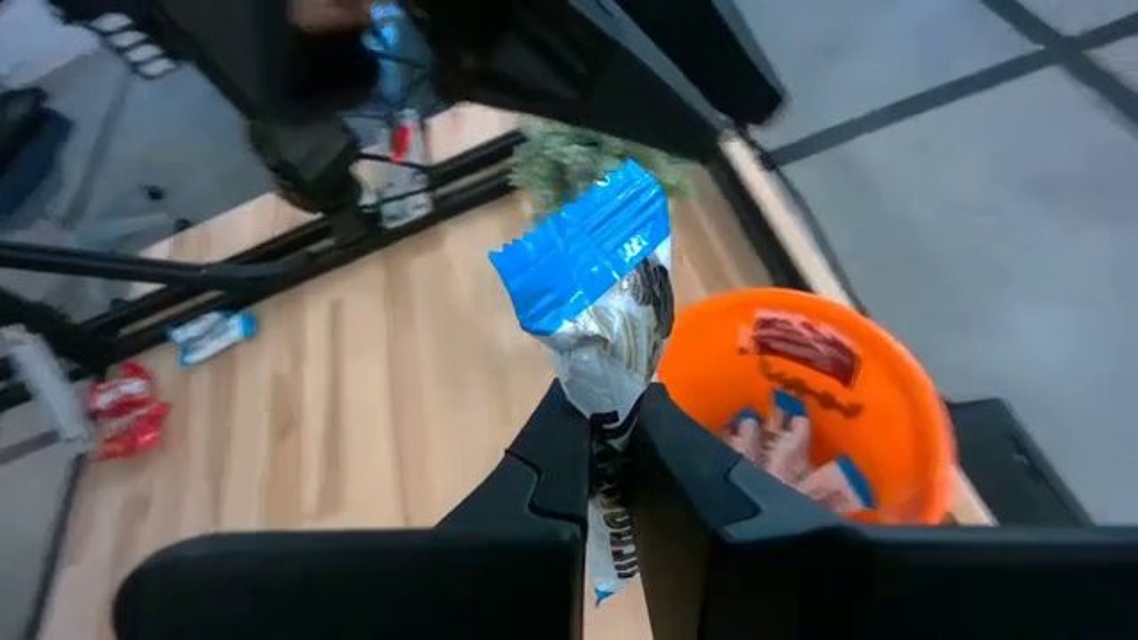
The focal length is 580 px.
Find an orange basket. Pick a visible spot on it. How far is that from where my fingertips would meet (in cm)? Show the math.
Where the fingertips would meet: at (623, 415), depth ≈ 10.9 cm
Orange basket: at (760, 340), depth ≈ 35.3 cm
Forward = object depth - fingertip depth = 35.3 - 10.9 = 24.4 cm
Right of the fingertips ≈ 10.7 cm
Down from the fingertips ≈ -0.4 cm
Total distance = √(forward² + right² + down²) = √(24.4² + 10.7² + (-0.4)²) = 26.6 cm
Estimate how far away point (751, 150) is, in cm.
56.1
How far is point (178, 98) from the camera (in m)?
2.971
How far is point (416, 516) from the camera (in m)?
0.471
